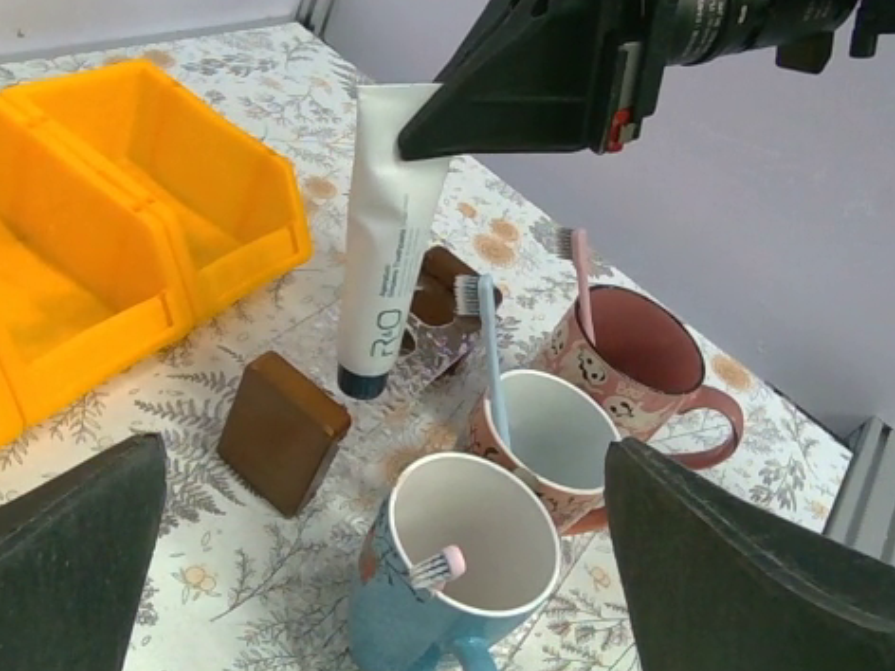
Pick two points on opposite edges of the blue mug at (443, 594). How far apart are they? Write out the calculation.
Real size ≈ 7.5 cm
Edges: (359, 560), (519, 625)
Apparent size = √((519 - 359)² + (625 - 560)²) = 173 px
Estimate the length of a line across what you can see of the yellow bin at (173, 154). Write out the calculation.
Real size ≈ 18.5 cm
Edges: (95, 70), (275, 277)
Apparent size = √((275 - 95)² + (277 - 70)²) = 274 px
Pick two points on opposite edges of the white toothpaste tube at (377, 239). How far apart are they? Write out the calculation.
Real size ≈ 3.8 cm
Edges: (345, 237), (427, 244)
Apparent size = √((427 - 345)² + (244 - 237)²) = 82 px
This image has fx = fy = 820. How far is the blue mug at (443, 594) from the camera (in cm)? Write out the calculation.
Depth = focal length · real size / apparent size = 820 · 7.5 / 173 = 35.5 cm
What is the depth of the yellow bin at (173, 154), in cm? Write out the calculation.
Depth = focal length · real size / apparent size = 820 · 18.5 / 274 = 55.4 cm
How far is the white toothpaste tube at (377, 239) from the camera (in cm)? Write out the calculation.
Depth = focal length · real size / apparent size = 820 · 3.8 / 82 = 38.0 cm
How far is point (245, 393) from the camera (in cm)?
42.6
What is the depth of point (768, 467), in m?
0.66
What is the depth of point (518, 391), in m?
0.45
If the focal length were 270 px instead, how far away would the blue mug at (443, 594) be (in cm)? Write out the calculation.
Depth = focal length · real size / apparent size = 270 · 7.5 / 173 = 11.7 cm
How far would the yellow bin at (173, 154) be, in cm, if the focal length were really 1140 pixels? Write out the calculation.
Depth = focal length · real size / apparent size = 1140 · 18.5 / 274 = 77.0 cm
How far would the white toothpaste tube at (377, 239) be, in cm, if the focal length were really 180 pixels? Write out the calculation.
Depth = focal length · real size / apparent size = 180 · 3.8 / 82 = 8.3 cm
